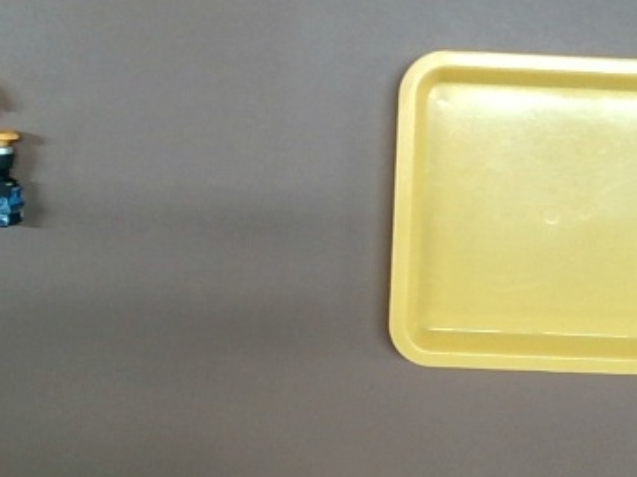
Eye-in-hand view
camera-to-yellow tray at (599,219) distance (cm) = 59.1
pixel (621,144) camera depth (cm) = 57.8
pixel (590,389) camera distance (cm) = 61.6
